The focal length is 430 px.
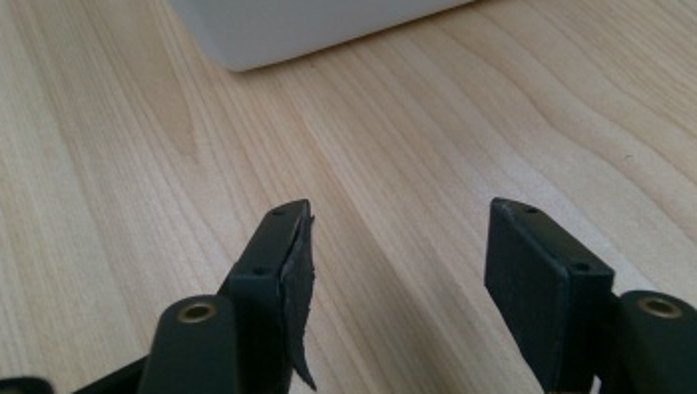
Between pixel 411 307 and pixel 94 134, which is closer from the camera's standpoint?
pixel 411 307

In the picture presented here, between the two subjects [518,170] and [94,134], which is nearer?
[518,170]

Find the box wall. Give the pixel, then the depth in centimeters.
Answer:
[341,0], 13.2 centimeters

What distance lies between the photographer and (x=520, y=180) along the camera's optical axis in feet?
0.437

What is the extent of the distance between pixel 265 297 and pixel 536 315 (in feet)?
0.155

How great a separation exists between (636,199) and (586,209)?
0.015m

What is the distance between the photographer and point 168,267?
0.137m

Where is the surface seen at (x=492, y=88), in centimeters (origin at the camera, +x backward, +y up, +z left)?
(-14.6, 3.7, -4.9)

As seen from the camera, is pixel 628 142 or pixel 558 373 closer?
pixel 558 373

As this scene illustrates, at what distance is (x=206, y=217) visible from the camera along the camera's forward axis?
142 millimetres

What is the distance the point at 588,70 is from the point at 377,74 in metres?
0.072

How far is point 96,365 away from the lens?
0.422 ft

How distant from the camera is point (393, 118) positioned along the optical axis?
147 mm

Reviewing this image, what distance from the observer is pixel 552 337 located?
7.0 centimetres

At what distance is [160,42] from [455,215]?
135 millimetres

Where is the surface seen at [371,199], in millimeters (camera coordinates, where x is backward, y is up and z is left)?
(-137, -1, -7)

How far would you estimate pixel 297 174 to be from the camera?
0.143 meters

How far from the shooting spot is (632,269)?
0.393 ft
